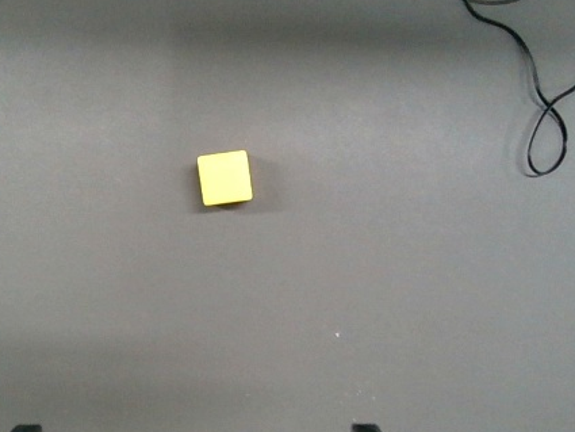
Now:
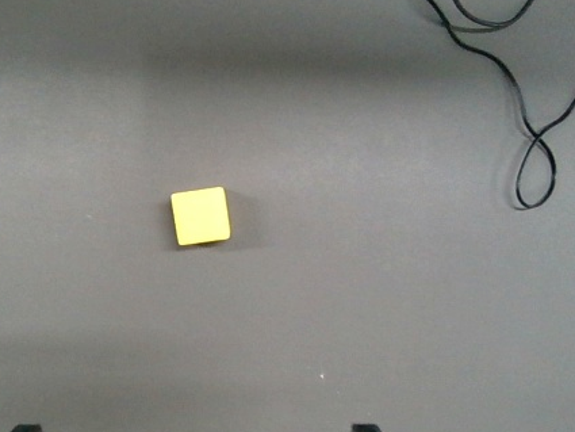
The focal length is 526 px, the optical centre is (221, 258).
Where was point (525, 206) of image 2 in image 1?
[536, 173]
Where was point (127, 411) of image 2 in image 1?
[152, 366]
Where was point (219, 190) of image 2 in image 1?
[243, 154]
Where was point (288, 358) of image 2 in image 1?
[306, 317]
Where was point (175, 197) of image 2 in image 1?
[201, 159]
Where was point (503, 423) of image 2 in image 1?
[512, 382]
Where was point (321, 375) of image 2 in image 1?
[337, 334]
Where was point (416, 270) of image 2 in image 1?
[429, 233]
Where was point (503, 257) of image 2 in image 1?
[514, 223]
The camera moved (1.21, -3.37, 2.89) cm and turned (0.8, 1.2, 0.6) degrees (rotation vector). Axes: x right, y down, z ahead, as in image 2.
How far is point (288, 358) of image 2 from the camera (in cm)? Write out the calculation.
In image 1: (306, 317)
Lens distortion: small
Corrected for the turn = (306, 317) rotated by (-0.8, -1.2, -0.6) degrees = (296, 323)
Disparity in y = 323 - 358 = -35 px
Pixels from centre = 323 - 258 = 65 px
Depth = (focal length * move down - pixels from centre * move ahead) / disparity = (526 * (-3.37) - 65 * 2.89) / (-35) = (-1772.62 - 187.85) / (-35) = -1960.47 / (-35) = 56.0 cm
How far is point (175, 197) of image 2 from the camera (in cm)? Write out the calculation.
In image 1: (201, 159)
Lens distortion: small
Corrected for the turn = (201, 159) rotated by (-0.8, -1.2, -0.6) degrees = (189, 167)
Disparity in y = 167 - 197 = -30 px
Pixels from centre = 167 - 258 = -91 px
Depth = (focal length * move down - pixels from centre * move ahead) / disparity = (526 * (-3.37) - (-91) * 2.89) / (-30) = (-1772.62 - (-262.99)) / (-30) = -1509.63 / (-30) = 50.3 cm
